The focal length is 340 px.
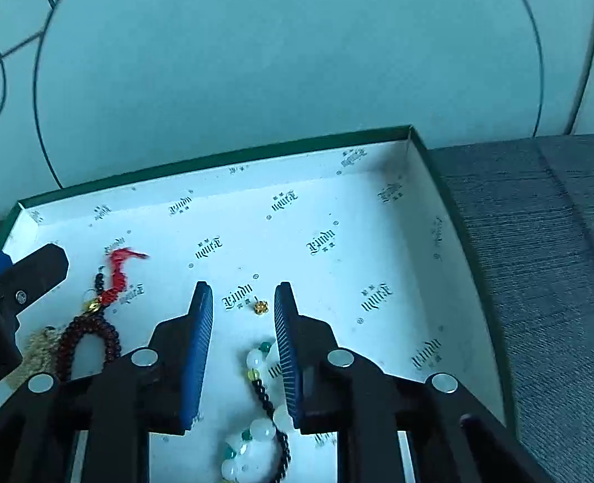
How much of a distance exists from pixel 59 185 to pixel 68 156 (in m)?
0.049

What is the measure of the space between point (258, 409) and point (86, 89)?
0.253m

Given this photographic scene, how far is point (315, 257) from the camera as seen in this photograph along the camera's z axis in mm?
203

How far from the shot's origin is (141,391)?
67 millimetres

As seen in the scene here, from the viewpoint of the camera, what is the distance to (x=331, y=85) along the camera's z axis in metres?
0.234

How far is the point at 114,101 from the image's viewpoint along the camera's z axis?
22.3 centimetres

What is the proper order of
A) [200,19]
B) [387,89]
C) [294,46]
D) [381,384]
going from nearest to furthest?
1. [381,384]
2. [200,19]
3. [294,46]
4. [387,89]

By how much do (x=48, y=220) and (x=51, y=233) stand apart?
13mm

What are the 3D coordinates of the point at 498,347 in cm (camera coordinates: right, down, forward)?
(9.1, 4.8, 12.9)

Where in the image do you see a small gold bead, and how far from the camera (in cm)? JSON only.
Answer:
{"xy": [259, 307], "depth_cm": 18.9}

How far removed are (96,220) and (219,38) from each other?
0.172m

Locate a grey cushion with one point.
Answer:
[578,284]

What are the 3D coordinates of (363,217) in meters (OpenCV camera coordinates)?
(0.042, -0.015, 0.214)

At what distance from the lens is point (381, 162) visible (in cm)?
22.6

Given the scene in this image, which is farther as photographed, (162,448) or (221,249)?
(221,249)

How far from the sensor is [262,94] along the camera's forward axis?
0.236 meters

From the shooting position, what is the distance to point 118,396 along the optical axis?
61 millimetres

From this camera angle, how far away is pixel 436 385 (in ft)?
0.240

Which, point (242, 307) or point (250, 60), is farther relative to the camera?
point (250, 60)
